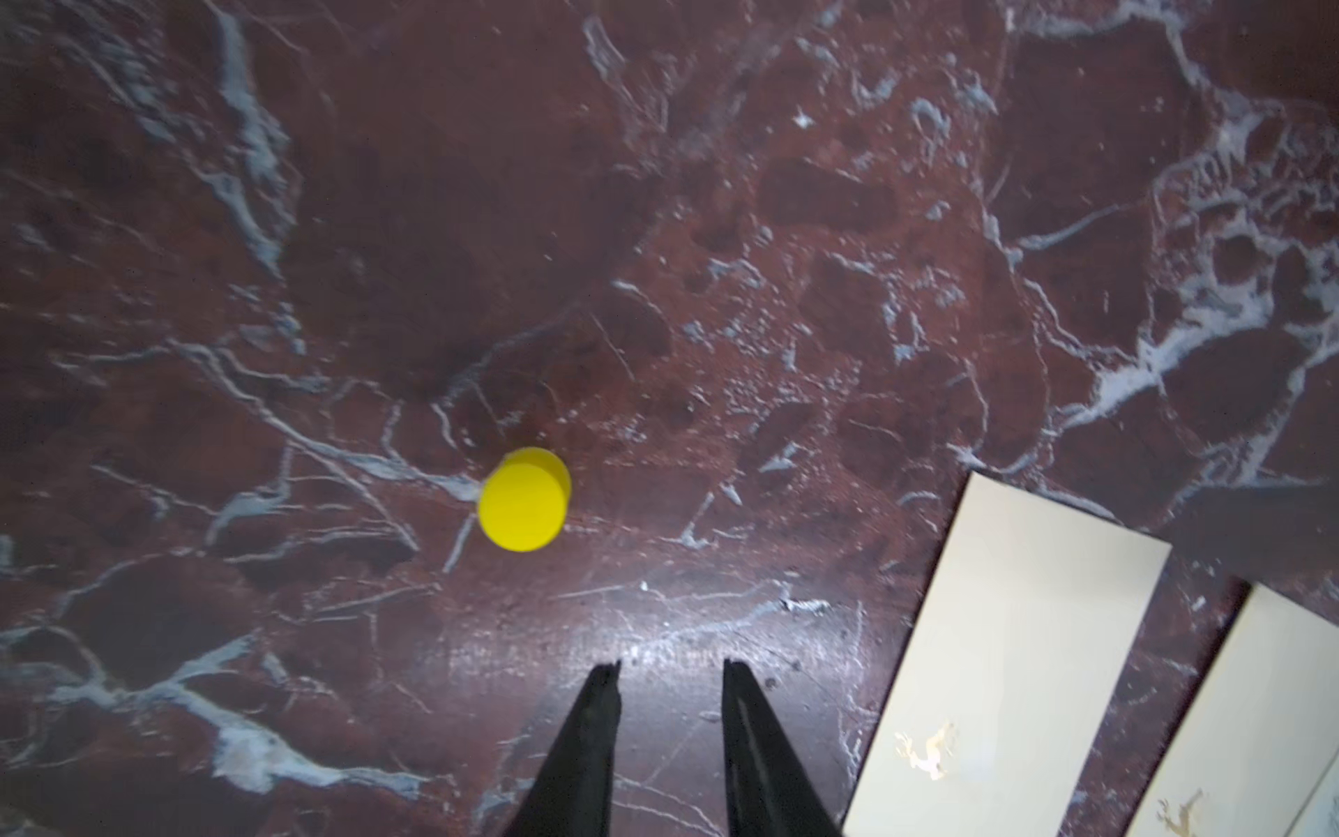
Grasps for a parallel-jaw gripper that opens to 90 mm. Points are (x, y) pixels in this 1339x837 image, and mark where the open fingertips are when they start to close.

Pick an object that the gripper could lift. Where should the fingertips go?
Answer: [[462, 458], [595, 518]]

